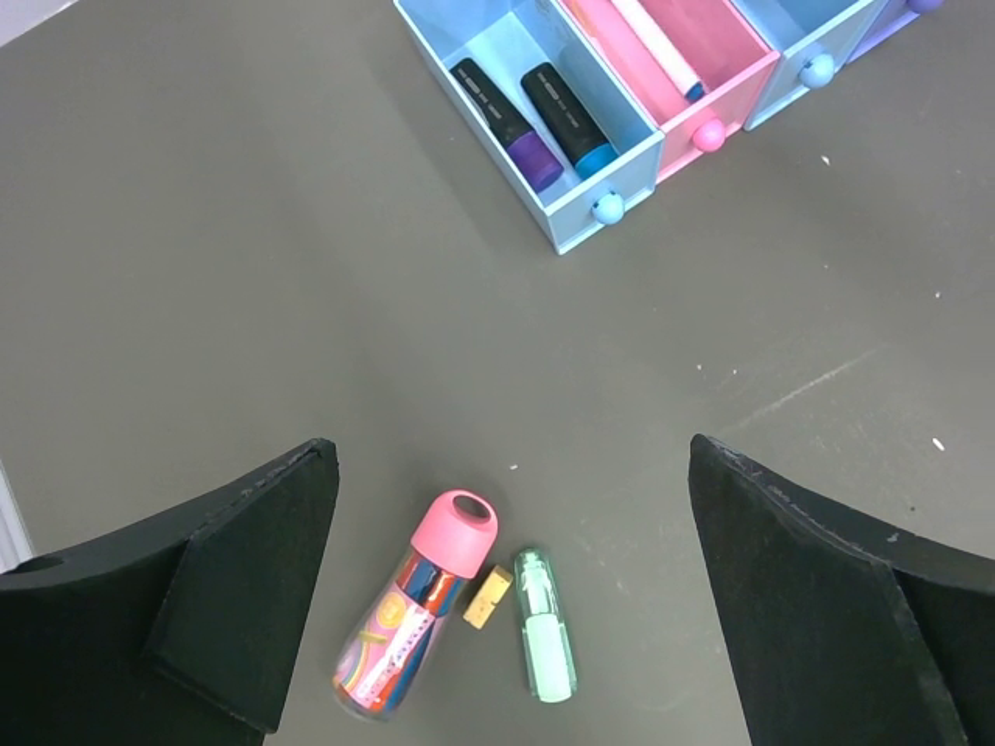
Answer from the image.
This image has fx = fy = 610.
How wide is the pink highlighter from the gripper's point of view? 3.7 centimetres
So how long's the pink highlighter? 13.4 centimetres
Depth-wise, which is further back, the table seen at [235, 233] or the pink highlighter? the table
